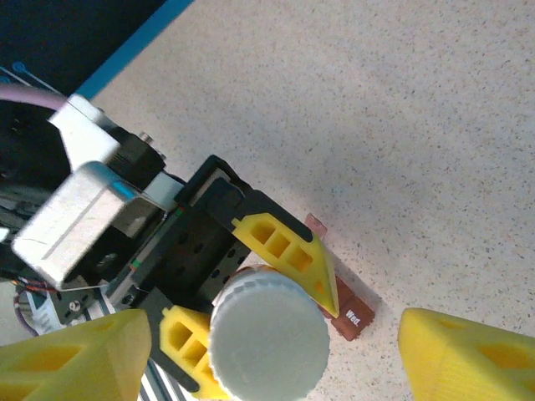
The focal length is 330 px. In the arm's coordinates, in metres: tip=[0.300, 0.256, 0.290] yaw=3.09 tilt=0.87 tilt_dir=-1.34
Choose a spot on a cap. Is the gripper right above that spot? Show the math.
Cap: at (267, 338)
Where the gripper would land: (287, 325)
Gap right in the picture ~ -0.006 m
Gap up in the picture ~ -0.004 m
Picture right, in the arm's axes = (cos(yaw), sin(yaw)) = (cos(3.09), sin(3.09)) = (-0.999, 0.052)
Picture up, in the arm's axes = (-sin(yaw), cos(yaw)) = (-0.052, -0.999)
Move = gap right * picture right + gap up * picture up = -0.006 * (-0.999, 0.052) + (-0.004) * (-0.052, -0.999) = (0.006, 0.004) m
Goal = tip + move = (0.300, 0.256) + (0.006, 0.004) = (0.306, 0.260) m
Length of the move = sqrt(0.006**2 + 0.004**2) = 0.007 m
Lined up (within 0.02 m)? 0.007 < 0.02, so yes
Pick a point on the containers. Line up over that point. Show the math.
Containers: at (351, 316)
Where the gripper would land: (287, 325)
Gap right in the picture ~ -0.001 m
Gap up in the picture ~ 0.009 m
Picture right, in the arm's axes = (cos(yaw), sin(yaw)) = (cos(3.09), sin(3.09)) = (-0.999, 0.052)
Picture up, in the arm's axes = (-sin(yaw), cos(yaw)) = (-0.052, -0.999)
Move = gap right * picture right + gap up * picture up = -0.001 * (-0.999, 0.052) + 0.009 * (-0.052, -0.999) = (0.001, -0.009) m
Goal = tip + move = (0.300, 0.256) + (0.001, -0.009) = (0.301, 0.247) m
Length of the move = sqrt(0.001**2 + (-0.009)**2) = 0.009 m
Lined up before moving (within 0.02 m)? 0.009 < 0.02, so yes
